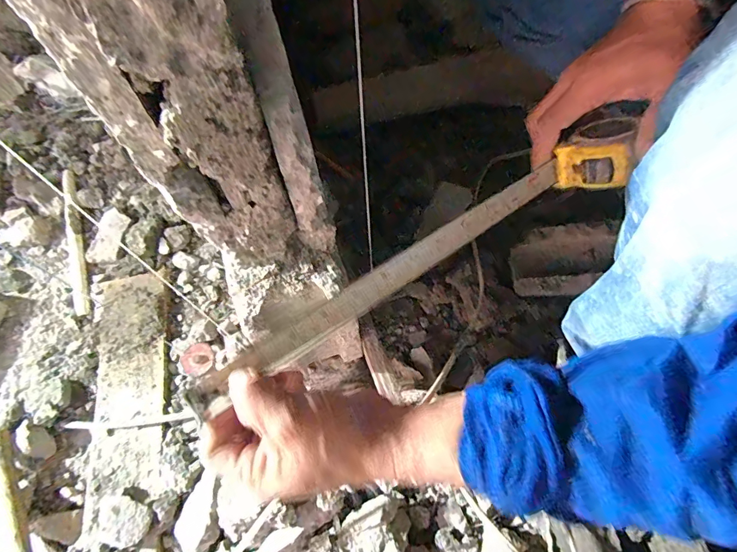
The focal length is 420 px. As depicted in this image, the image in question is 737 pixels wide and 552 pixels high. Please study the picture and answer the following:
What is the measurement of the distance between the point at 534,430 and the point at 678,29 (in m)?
0.275

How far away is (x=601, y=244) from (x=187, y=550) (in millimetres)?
637

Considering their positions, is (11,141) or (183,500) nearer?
(183,500)

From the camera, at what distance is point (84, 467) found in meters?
0.590

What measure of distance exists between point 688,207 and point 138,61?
23.3cm

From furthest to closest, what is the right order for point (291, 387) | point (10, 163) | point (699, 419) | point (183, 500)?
1. point (10, 163)
2. point (183, 500)
3. point (291, 387)
4. point (699, 419)

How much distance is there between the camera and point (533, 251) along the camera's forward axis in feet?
1.846

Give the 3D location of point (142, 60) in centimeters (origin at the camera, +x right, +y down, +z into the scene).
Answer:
(-9.2, -8.8, 17.0)

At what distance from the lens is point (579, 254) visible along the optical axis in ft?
1.789

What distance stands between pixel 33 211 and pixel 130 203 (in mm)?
166

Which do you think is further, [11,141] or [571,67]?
[11,141]

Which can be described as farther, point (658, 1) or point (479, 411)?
point (658, 1)

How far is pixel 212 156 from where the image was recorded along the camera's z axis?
0.721 feet

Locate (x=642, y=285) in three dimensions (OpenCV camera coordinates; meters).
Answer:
(0.147, 0.005, 0.225)

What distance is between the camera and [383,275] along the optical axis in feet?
0.970

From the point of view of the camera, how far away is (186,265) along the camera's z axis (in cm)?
68.2

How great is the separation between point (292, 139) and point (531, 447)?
0.207 meters

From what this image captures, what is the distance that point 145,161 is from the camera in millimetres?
220

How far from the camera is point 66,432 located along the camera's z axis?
602mm

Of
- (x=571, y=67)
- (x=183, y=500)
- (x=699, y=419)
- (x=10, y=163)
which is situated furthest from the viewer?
(x=10, y=163)

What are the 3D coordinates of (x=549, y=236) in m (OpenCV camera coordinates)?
(0.244, -0.053, 0.564)

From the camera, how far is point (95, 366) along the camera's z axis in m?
0.627
